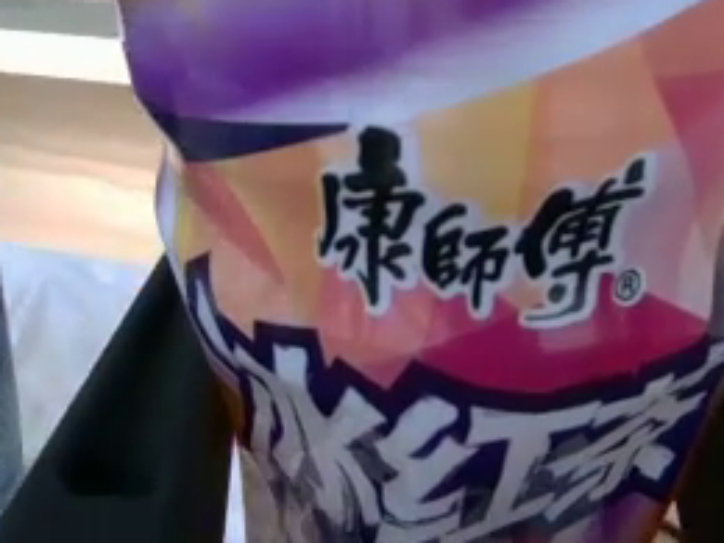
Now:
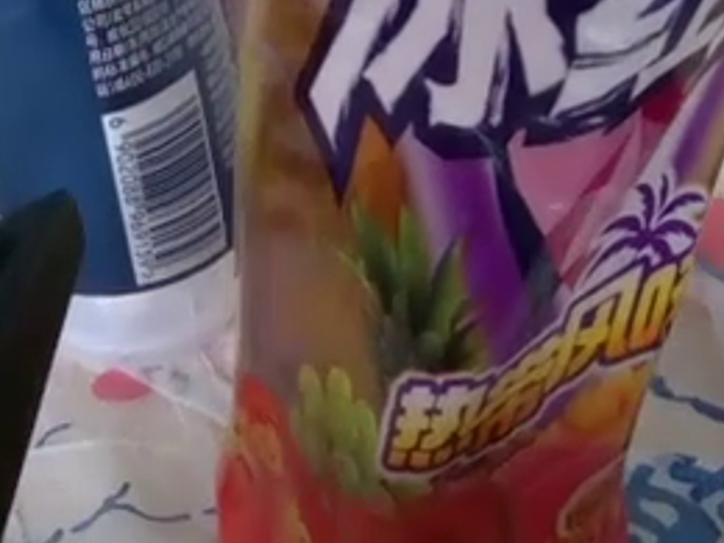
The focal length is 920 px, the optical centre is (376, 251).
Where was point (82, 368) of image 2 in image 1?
out of view
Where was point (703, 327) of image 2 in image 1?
out of view
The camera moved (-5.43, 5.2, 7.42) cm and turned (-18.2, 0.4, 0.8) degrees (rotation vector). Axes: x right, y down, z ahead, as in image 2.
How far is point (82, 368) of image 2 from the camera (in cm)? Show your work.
Match in image 1: out of view, so can't triangulate
Depth by eye ≈ 19.5 cm
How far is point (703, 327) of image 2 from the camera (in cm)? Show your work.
Match in image 1: out of view, so can't triangulate
Depth by eye ≈ 20.1 cm
